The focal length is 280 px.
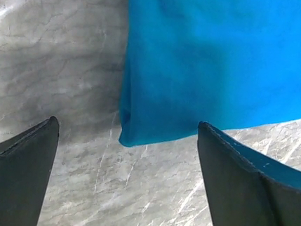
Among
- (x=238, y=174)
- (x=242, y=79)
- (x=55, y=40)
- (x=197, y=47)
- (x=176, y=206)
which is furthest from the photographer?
(x=176, y=206)

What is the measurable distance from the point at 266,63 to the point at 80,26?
122 millimetres

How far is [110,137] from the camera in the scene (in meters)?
0.174

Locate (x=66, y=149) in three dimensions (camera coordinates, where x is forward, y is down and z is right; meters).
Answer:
(0.165, 0.022, -0.051)

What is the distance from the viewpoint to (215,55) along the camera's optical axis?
16.2cm

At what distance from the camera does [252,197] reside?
80mm

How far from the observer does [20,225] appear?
0.105 m

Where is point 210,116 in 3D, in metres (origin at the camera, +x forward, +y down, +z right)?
(0.189, 0.002, 0.040)

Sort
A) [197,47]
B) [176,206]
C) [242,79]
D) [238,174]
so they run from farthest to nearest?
[176,206] > [242,79] > [197,47] > [238,174]

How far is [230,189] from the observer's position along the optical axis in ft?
0.328

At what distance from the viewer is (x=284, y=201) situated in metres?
0.064

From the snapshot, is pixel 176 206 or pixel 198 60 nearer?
pixel 198 60

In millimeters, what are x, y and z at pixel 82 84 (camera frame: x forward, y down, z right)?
(147, -16, -37)

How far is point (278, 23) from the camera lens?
0.168 meters

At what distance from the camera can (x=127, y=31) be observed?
141 millimetres

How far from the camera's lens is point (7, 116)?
0.459 feet

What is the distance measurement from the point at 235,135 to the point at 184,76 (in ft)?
0.274

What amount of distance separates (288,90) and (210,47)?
0.083 metres

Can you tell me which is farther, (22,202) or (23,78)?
(23,78)

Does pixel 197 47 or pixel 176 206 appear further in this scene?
pixel 176 206

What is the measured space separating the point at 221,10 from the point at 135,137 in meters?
0.088

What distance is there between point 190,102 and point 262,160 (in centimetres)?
8.5

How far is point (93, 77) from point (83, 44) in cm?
2.0
